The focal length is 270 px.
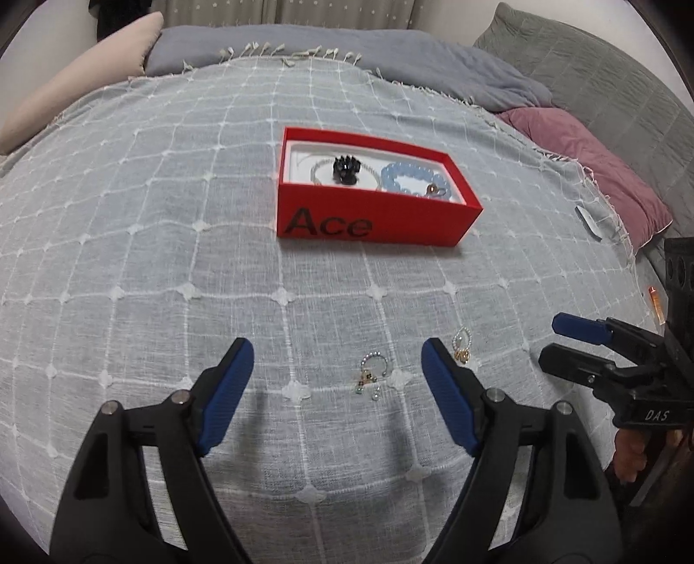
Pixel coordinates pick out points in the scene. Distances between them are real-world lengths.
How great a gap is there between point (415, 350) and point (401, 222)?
4.16 inches

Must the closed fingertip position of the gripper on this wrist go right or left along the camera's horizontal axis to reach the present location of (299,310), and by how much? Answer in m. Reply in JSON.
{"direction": "left", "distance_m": 0.026}

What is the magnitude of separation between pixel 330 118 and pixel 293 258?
277 mm

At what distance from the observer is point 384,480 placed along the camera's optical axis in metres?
0.130

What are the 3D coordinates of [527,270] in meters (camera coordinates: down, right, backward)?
(-0.004, 0.230, -0.261)

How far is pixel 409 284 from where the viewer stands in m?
0.220

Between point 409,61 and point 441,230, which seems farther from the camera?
point 409,61

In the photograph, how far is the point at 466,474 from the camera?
0.133 m

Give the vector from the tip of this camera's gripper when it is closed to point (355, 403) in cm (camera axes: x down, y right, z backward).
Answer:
(5.0, 1.3, -2.8)

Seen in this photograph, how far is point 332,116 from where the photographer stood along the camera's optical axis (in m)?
0.375

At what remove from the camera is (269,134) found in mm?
314

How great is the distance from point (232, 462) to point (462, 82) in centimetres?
107.8

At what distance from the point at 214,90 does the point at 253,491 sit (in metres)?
0.604

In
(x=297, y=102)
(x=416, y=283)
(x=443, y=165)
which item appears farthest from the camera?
(x=297, y=102)

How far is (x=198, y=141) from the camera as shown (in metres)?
0.287

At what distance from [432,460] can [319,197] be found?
0.204 m

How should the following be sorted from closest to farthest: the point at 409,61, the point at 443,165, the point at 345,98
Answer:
the point at 443,165 < the point at 345,98 < the point at 409,61

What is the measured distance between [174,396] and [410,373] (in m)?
0.153

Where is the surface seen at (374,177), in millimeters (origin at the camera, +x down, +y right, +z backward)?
(-88, 36, -234)

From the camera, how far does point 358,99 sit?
1.501 ft

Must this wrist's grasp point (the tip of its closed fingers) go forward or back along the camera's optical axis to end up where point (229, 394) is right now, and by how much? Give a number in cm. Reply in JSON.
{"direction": "back", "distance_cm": 4.5}

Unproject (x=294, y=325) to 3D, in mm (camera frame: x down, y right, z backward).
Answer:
(36, -29, -182)

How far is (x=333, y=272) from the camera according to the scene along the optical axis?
0.213 meters

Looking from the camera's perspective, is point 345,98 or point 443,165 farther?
point 345,98

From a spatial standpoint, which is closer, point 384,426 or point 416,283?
point 384,426

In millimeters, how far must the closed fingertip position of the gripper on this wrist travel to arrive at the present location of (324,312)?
63

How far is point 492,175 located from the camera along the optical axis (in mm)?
375
